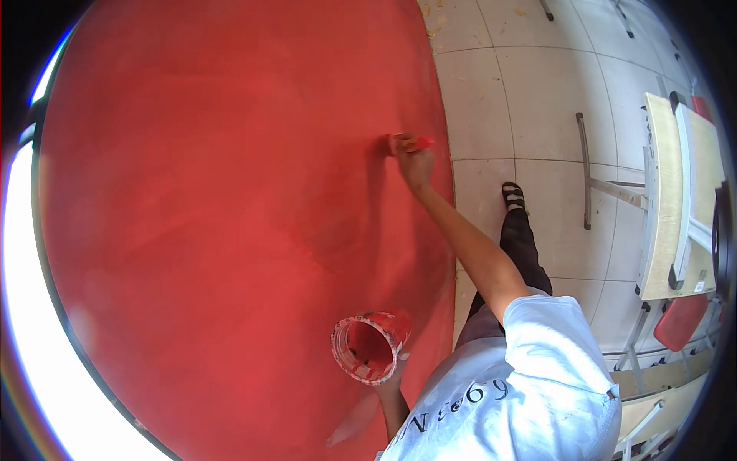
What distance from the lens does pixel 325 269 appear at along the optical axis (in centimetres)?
40.1

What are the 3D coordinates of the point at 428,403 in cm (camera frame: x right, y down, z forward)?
(7.9, 21.7, 25.3)

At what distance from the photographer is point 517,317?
221 millimetres

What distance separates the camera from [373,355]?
313mm

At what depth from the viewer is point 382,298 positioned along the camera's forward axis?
22.56 inches

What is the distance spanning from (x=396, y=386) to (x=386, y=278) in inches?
12.28

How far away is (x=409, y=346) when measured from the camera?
74.1 centimetres

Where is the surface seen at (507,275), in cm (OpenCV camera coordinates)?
(19.9, 5.0, 29.6)

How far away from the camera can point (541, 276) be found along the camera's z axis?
482 mm

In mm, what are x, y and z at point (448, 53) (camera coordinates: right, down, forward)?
(403, -951, 876)

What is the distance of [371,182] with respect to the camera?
50.8 cm

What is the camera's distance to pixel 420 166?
0.411 m

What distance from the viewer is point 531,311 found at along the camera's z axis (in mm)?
217

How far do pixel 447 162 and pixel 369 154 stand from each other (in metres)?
0.721

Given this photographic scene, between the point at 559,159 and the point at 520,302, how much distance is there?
3.194ft
